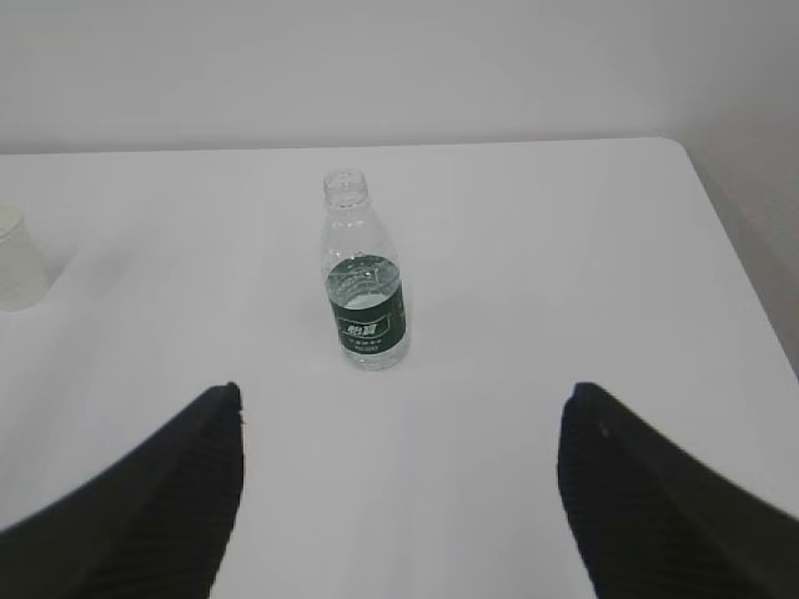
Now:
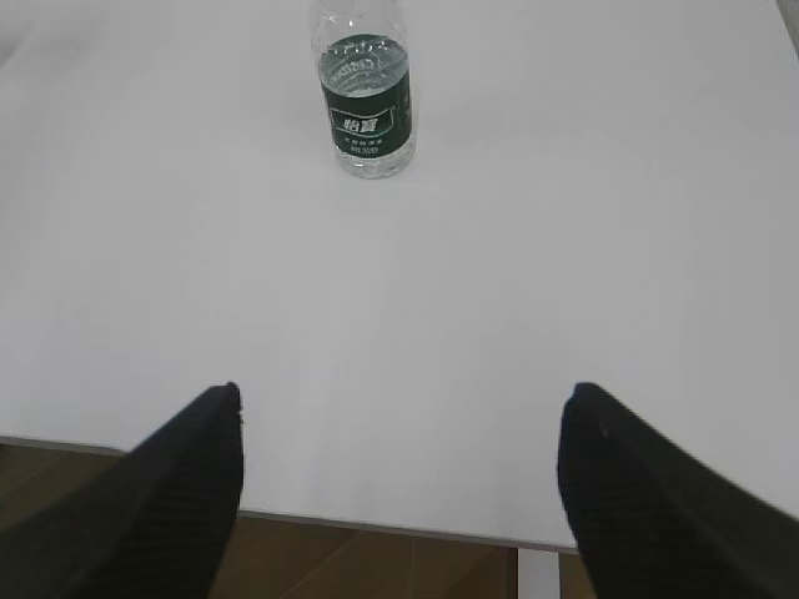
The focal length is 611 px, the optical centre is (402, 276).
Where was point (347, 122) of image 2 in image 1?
[351, 328]
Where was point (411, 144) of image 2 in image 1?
[406, 340]
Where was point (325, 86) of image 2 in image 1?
[332, 301]
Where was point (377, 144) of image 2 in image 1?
[377, 343]
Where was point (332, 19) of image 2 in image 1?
[338, 254]
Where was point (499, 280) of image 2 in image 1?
[493, 460]
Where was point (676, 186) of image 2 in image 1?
[639, 364]
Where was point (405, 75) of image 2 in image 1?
[398, 288]
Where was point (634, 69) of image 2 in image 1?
[592, 260]
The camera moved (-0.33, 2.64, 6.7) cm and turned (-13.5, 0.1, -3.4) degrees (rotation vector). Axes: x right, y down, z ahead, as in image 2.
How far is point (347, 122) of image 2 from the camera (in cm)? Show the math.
In image 1: (351, 328)
Lens distortion: small
With the camera's turn undone = (351, 328) rotated by (13.5, -0.1, 3.4) degrees = (351, 180)
Disparity in y = 180 - 122 = 58 px
Pixels from centre = 180 - 276 = -96 px
Depth = (focal length × move down - pixels from centre × move ahead) / disparity = (611 × 2.64 - (-96) × 6.7) / 58 = (1613.04 - (-643.2)) / 58 = 2256.24 / 58 = 38.9 cm
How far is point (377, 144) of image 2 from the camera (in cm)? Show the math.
In image 1: (377, 343)
Lens distortion: small
With the camera's turn undone = (377, 343) rotated by (13.5, -0.1, 3.4) degrees = (376, 197)
Disparity in y = 197 - 144 = 53 px
Pixels from centre = 197 - 276 = -79 px
Depth = (focal length × move down - pixels from centre × move ahead) / disparity = (611 × 2.64 - (-79) × 6.7) / 53 = (1613.04 - (-529.3)) / 53 = 2142.34 / 53 = 40.4 cm
